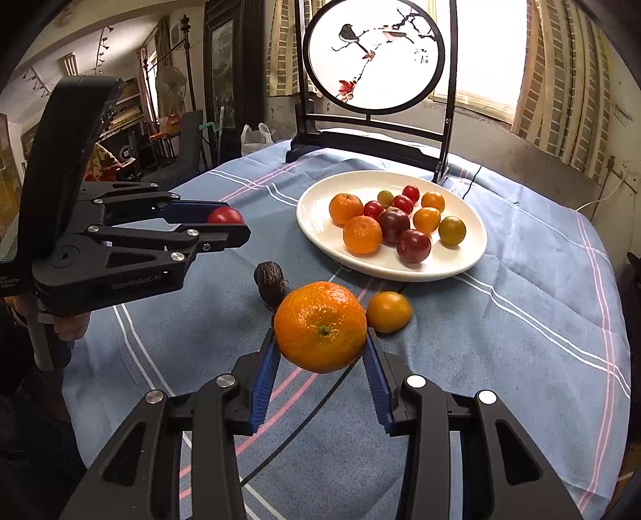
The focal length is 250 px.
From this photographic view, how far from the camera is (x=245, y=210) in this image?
367mm

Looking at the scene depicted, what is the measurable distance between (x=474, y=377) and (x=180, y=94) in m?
2.68

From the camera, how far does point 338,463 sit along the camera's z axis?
13.4 centimetres

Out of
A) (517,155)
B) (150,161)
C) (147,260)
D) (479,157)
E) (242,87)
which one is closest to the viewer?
(147,260)

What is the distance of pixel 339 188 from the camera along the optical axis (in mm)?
377

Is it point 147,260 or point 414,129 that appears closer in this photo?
point 147,260

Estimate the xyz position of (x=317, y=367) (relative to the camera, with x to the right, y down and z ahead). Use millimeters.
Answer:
(-2, 42, 103)

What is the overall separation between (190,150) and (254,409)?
2.19m

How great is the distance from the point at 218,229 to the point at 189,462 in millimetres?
175

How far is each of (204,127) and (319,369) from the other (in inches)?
77.02

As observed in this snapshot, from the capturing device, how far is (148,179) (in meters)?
1.57

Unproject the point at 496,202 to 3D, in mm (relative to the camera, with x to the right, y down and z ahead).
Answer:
(353, -142, 394)

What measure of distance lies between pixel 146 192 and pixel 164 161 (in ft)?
12.51

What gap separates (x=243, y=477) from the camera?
121mm

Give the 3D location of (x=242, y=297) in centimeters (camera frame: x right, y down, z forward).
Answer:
(-8.4, 2.6, 24.9)

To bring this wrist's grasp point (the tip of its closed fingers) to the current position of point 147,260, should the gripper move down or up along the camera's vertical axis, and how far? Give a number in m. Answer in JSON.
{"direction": "up", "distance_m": 0.042}

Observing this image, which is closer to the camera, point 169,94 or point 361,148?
point 361,148

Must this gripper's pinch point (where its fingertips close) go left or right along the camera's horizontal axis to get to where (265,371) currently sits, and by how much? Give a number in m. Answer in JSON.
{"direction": "left", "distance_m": 0.022}

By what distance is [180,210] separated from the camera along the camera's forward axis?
0.513 feet

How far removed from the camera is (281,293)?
22.2 cm

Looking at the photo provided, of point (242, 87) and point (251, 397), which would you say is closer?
point (251, 397)

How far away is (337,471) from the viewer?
0.13 metres

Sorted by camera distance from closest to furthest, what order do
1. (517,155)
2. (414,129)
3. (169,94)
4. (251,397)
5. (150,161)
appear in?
(251,397) → (414,129) → (517,155) → (169,94) → (150,161)

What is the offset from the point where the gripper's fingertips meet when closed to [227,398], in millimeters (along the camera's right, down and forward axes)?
(-31, 4, -62)

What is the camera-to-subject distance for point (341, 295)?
112mm

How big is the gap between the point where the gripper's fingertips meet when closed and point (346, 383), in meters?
0.08

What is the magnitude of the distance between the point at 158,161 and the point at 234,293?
4066mm
